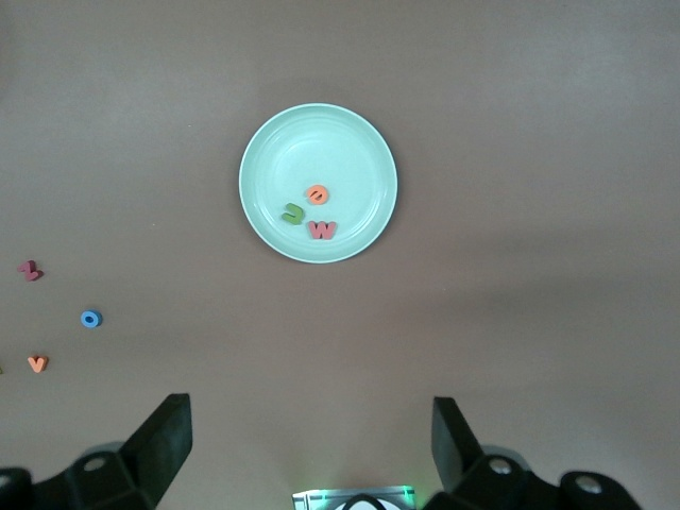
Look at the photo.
Along the approach direction, how far must the gripper still advance to reach the blue plate @ (310, 146), in centimetres?

approximately 38.1 cm

I'd like to know the vertical offset, gripper frame, from my fingers' line to the blue plate @ (310, 146). I need it in centimetres.

up 15.8 cm

Which side of the fingers is the blue plate @ (310, 146) on, and how far over, in centimetres?

left 2.6 cm

